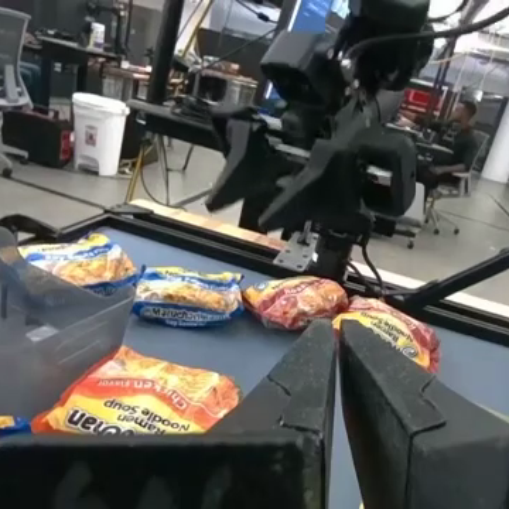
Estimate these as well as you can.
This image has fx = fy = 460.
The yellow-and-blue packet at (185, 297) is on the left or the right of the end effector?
left

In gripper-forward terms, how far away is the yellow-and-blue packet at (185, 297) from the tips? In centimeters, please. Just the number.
37.4

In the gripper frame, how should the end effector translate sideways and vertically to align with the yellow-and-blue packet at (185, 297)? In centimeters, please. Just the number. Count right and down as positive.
-13.5, 16.2

